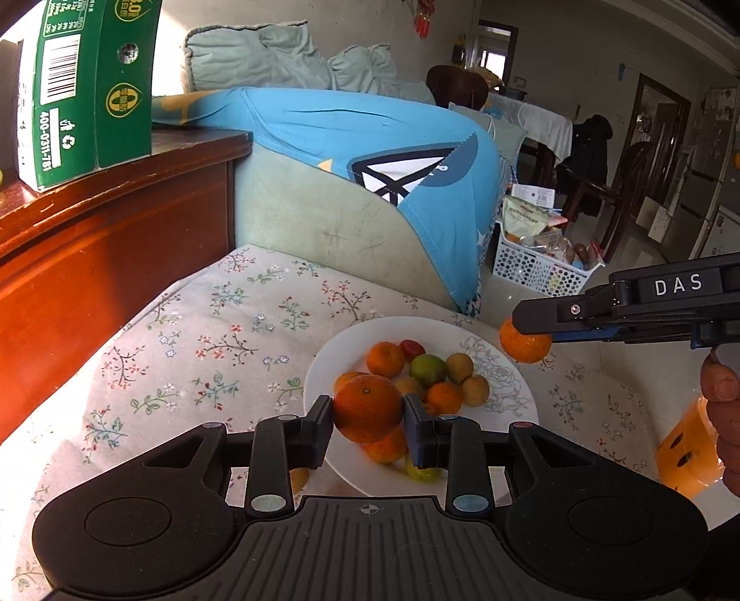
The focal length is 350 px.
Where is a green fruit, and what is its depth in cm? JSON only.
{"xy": [428, 368], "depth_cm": 28.7}
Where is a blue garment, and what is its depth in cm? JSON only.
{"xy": [355, 136], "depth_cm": 33.1}
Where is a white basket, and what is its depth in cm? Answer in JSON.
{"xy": [522, 266], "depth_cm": 116.7}
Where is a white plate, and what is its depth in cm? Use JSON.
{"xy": [509, 403], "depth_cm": 28.9}
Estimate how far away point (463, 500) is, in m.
0.06
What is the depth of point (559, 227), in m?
1.25
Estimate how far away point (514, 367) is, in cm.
31.8
